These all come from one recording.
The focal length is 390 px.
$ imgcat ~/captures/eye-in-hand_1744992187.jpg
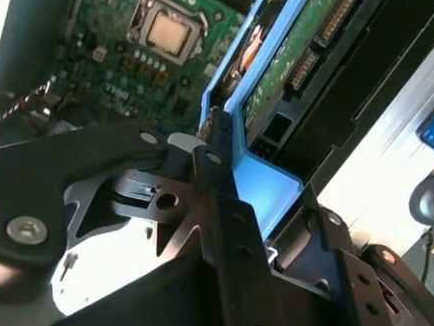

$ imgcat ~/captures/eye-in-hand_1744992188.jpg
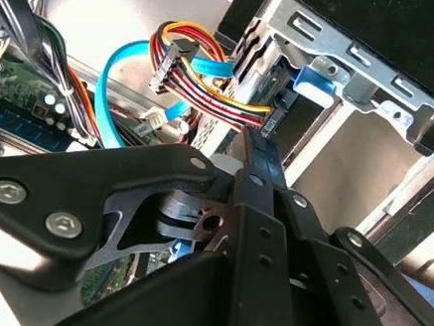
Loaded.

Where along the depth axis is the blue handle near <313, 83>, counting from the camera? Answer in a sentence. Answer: From the lens, the blue handle near <313, 83> is about 6.1 in away.
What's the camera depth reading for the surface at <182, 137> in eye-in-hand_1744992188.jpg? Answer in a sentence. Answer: The estimated depth of the surface at <182, 137> in eye-in-hand_1744992188.jpg from the camera is 10.2 in.
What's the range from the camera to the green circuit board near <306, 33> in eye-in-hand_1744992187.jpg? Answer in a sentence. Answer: The z-distance from the camera to the green circuit board near <306, 33> in eye-in-hand_1744992187.jpg is 5.0 in.
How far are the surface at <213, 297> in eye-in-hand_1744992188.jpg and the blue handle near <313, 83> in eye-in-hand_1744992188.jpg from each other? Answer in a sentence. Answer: A straight line from the surface at <213, 297> in eye-in-hand_1744992188.jpg to the blue handle near <313, 83> in eye-in-hand_1744992188.jpg would be 4.2 in long.
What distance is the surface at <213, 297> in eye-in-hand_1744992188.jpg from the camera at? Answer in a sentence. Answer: The estimated depth of the surface at <213, 297> in eye-in-hand_1744992188.jpg from the camera is 3.0 in.
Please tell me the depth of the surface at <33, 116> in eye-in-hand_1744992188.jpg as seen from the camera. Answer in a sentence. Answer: The distance from the camera to the surface at <33, 116> in eye-in-hand_1744992188.jpg is 12.5 in.
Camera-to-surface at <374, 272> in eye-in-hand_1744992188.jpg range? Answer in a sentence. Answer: The distance between the lens and the surface at <374, 272> in eye-in-hand_1744992188.jpg is 4.2 in.
